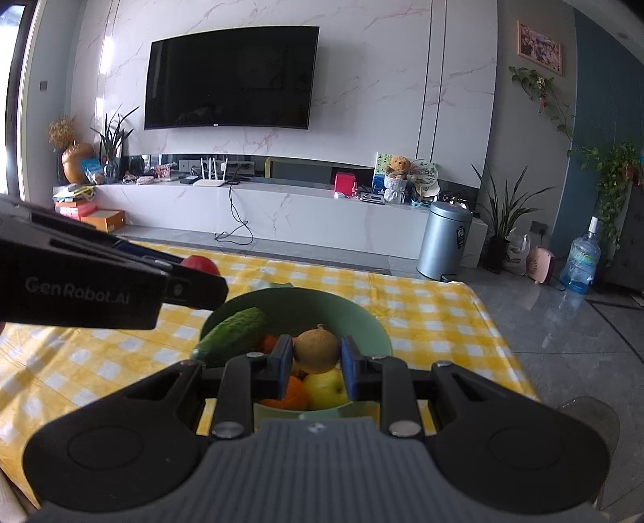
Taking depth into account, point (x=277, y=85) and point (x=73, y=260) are 1.94 meters apart.
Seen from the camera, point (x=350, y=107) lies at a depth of 1.72 meters.
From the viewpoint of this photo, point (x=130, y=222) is 1.91 meters away.
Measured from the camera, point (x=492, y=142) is 1.69 meters away.
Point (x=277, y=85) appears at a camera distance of 1.61 meters.
